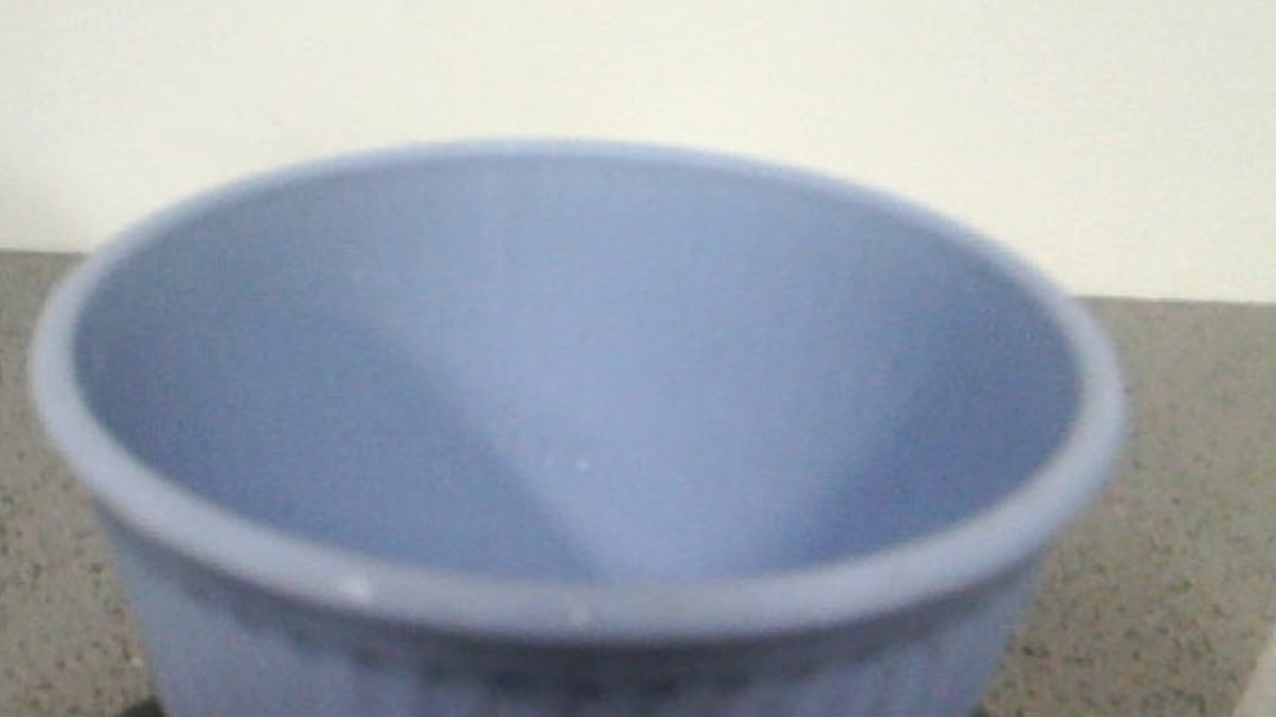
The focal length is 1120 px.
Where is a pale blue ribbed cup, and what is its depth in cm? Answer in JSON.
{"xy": [585, 505], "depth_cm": 13.0}
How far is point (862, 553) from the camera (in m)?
0.112
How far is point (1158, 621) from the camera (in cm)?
23.4
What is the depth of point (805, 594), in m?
0.062
